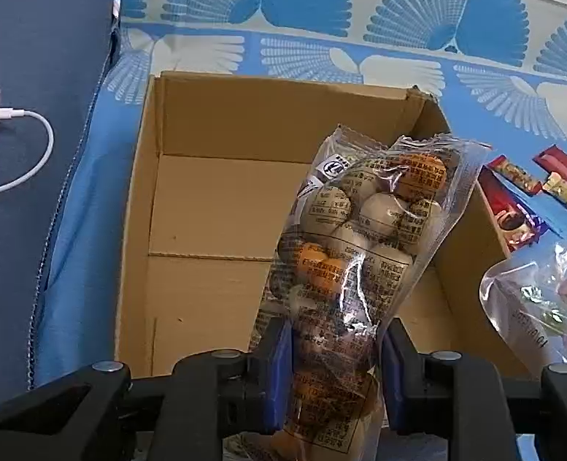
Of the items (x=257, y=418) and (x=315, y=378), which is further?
(x=315, y=378)

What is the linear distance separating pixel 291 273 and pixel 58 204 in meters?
0.38

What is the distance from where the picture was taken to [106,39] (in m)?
0.64

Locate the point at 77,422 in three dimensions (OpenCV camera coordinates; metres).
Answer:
(-0.033, 0.030, 0.077)

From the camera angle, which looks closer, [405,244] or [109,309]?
[405,244]

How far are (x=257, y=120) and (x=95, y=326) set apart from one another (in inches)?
9.80

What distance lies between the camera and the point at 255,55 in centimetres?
73.4

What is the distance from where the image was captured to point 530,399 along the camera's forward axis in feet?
0.29

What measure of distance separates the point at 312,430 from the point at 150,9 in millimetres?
680

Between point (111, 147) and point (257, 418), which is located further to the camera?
point (111, 147)

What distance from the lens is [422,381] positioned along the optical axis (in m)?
0.10

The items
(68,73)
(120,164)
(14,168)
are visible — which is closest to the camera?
(14,168)

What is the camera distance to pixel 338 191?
16.4 centimetres

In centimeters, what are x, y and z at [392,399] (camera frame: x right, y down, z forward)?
(2.2, 3.6, 10.8)

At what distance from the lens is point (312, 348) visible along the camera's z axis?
0.14m

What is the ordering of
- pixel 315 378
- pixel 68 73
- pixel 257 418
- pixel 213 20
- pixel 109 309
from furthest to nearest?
1. pixel 213 20
2. pixel 68 73
3. pixel 109 309
4. pixel 315 378
5. pixel 257 418

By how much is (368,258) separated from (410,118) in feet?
1.36

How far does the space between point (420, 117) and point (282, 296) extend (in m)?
0.42

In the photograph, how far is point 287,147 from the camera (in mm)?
557

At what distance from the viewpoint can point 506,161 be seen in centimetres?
65.8

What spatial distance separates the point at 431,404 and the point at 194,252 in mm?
394

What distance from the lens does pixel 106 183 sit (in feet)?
1.82

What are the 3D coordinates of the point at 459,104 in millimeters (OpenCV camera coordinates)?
(248, -178, 728)
